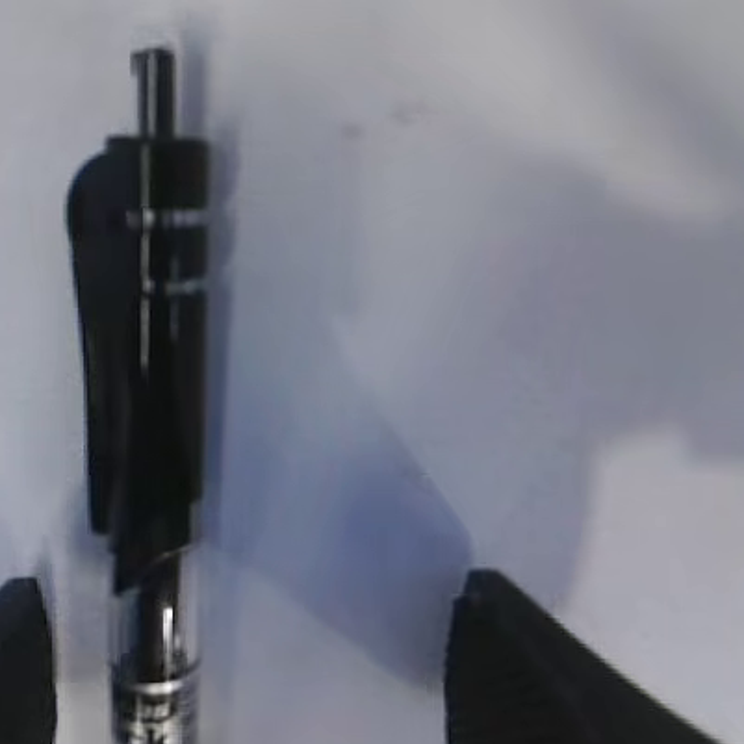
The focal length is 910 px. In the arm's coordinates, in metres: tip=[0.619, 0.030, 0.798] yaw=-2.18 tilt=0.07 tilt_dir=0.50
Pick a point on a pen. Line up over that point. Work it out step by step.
Pen: at (153, 501)
Going straight down, the gripper lands at: (244, 595)
Offset right in the picture ≈ -0.010 m
Offset up in the picture ≈ 0.018 m
Picture right, in the arm's axes = (cos(yaw), sin(yaw)) = (cos(-2.18), sin(-2.18)) = (-0.572, -0.820)
Picture up, in the arm's axes = (-sin(yaw), cos(yaw)) = (0.820, -0.572)
Move = offset right · picture right + offset up · picture up = -0.010 · (-0.572, -0.820) + 0.018 · (0.820, -0.572) = (0.020, -0.002) m
Goal = tip + move = (0.619, 0.030) + (0.020, -0.002) = (0.639, 0.028) m
Length of the move = √(0.020² + (-0.002)²) = 0.02010 m
Lined up to begin with (within 0.02 m)? 0.02010 ≥ 0.02, so no
